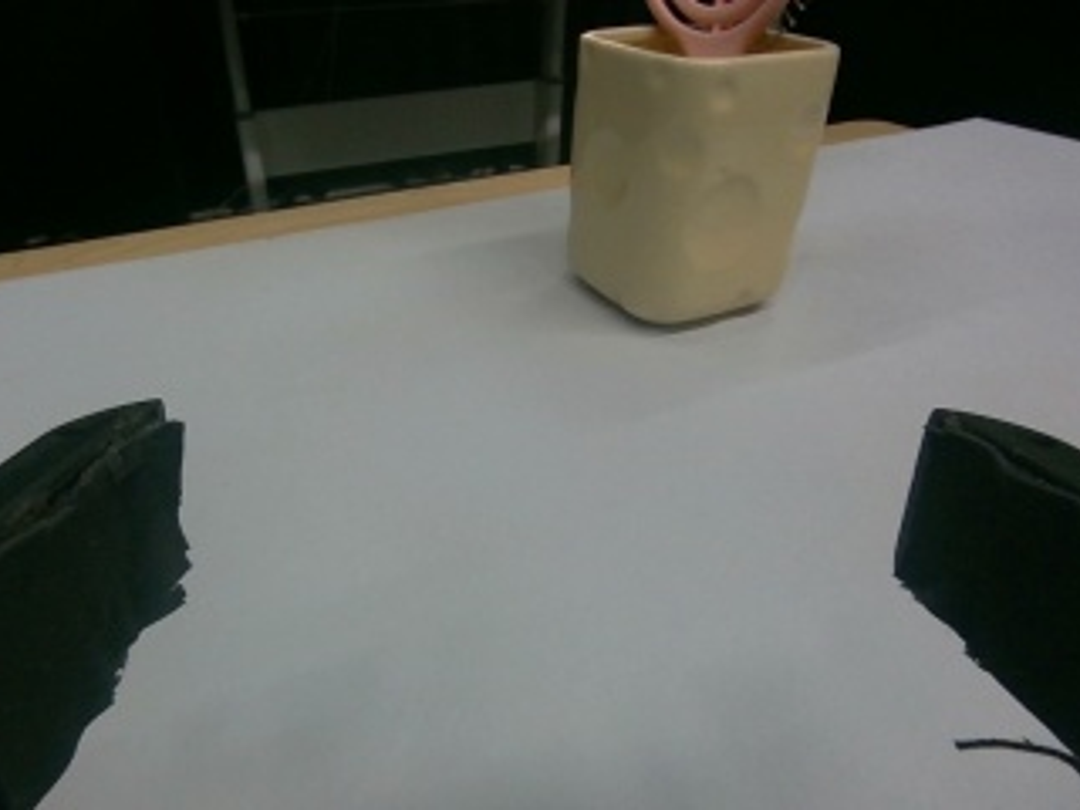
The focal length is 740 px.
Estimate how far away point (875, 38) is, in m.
1.034
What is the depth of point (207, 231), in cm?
48.2
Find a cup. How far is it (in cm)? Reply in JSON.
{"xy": [693, 126], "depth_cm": 26.9}
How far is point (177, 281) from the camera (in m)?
0.373
